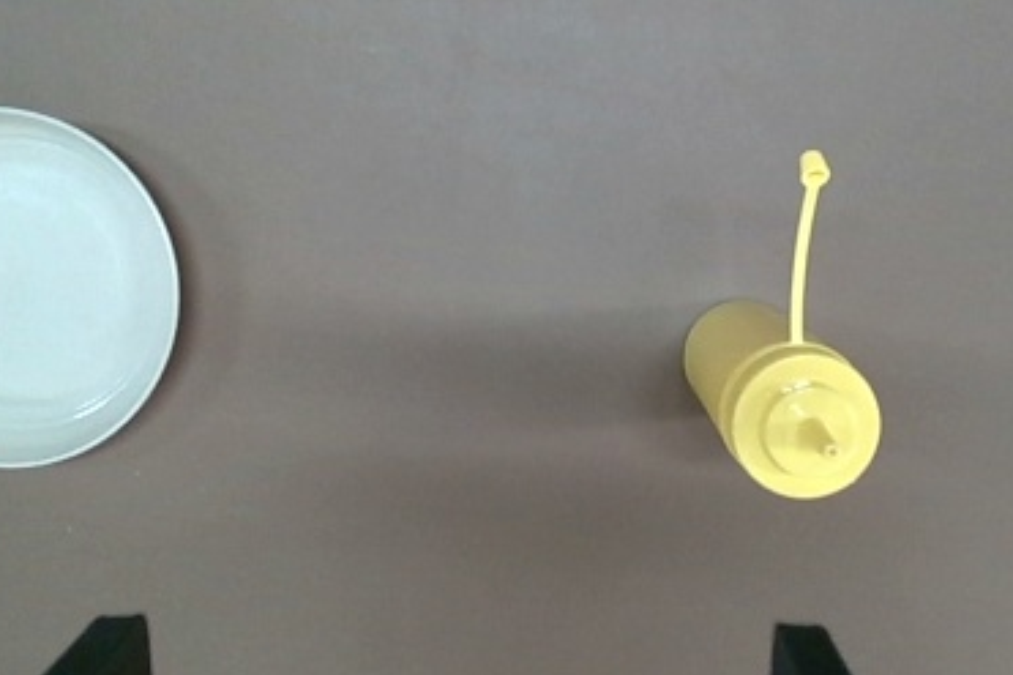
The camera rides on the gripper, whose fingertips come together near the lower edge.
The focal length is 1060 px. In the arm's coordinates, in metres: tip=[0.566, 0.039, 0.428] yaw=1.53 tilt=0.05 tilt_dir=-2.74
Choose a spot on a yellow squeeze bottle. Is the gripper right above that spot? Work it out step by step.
Yellow squeeze bottle: pixel (790, 408)
Spot straight below the gripper: (531, 318)
Error right in the image ≈ 0.108 m
Error up in the image ≈ -0.017 m
Image right, in the arm's axes = (cos(yaw), sin(yaw)) = (cos(1.53), sin(1.53)) = (0.041, 0.999)
Image up, in the arm's axes = (-sin(yaw), cos(yaw)) = (-0.999, 0.041)
Move = error right × image right + error up × image up = 0.108 × (0.041, 0.999) + (-0.017) × (-0.999, 0.041) = (0.021, 0.107) m
New position = tip + move = (0.566, 0.039) + (0.021, 0.107) = (0.587, 0.146) m
Distance to move = √(0.021² + 0.107²) = 0.109 m
Lined up (within 0.02 m)? 0.109 ≥ 0.02, so no
